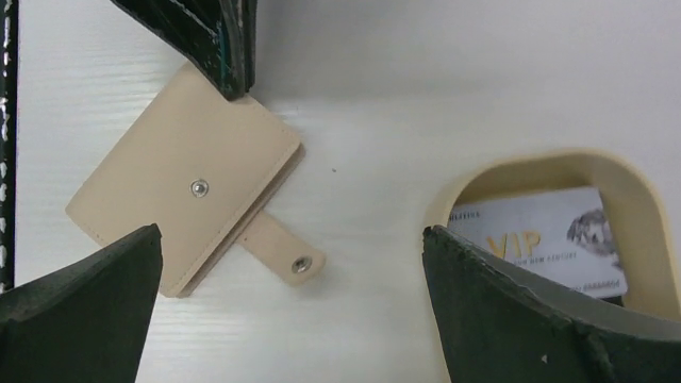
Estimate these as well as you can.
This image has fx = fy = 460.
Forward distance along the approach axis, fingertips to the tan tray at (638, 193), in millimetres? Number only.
46
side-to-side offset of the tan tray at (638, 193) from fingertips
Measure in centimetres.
right 15.8
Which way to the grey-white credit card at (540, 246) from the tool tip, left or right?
right
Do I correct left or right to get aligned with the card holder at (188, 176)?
left
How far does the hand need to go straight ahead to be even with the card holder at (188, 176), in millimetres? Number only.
65
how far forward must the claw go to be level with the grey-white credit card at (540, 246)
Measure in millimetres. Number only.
36
